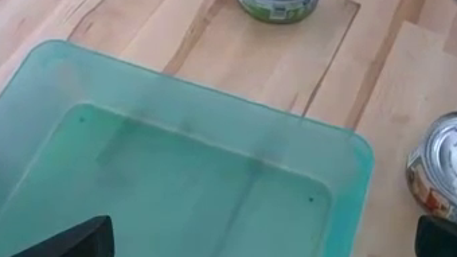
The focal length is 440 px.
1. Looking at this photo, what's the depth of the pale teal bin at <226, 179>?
~13.6 in.
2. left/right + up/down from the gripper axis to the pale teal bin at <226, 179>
0.5 in left and 3.1 in down.
